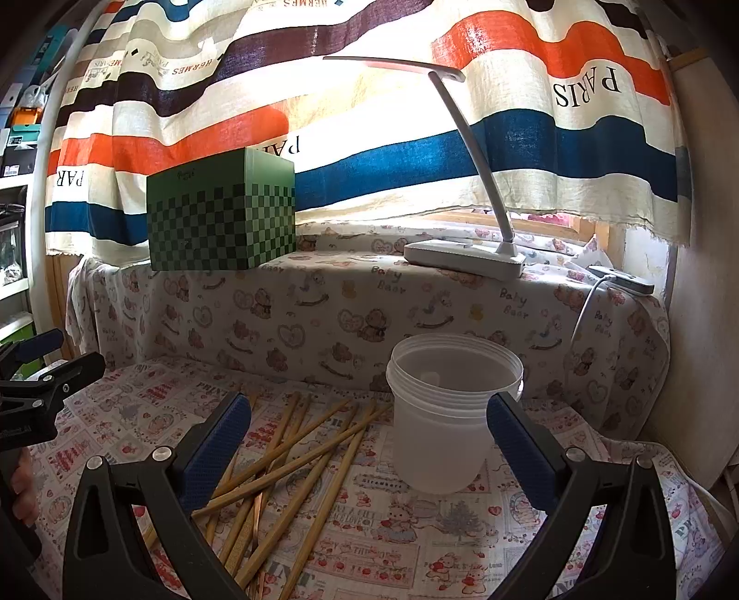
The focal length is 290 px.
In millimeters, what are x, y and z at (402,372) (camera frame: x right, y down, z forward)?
(20, 38, 172)

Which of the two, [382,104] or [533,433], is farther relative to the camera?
[382,104]

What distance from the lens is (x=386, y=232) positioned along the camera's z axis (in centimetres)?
38.0

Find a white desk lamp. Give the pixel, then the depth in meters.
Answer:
[466, 254], 0.267 meters

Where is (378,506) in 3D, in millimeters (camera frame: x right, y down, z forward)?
(7, 144, 174)

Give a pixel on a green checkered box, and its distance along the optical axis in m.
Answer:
(221,217), 0.264 m

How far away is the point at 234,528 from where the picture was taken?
137mm

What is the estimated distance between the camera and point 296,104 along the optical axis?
13.93 inches

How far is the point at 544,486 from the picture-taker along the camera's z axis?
0.06 m

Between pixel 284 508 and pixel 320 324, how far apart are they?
0.645ft

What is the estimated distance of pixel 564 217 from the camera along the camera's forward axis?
37.1cm

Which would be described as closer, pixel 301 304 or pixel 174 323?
pixel 301 304

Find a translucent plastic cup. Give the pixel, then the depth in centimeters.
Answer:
(448, 415), 15.1 centimeters

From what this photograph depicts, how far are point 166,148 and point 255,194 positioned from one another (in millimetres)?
245

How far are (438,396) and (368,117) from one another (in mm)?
368

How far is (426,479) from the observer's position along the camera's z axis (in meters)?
0.18

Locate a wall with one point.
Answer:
(702, 323)

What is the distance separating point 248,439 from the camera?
234 mm

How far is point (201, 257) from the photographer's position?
284mm

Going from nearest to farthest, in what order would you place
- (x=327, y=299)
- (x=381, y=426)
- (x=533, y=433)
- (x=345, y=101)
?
(x=533, y=433)
(x=381, y=426)
(x=327, y=299)
(x=345, y=101)

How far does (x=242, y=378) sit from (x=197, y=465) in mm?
298
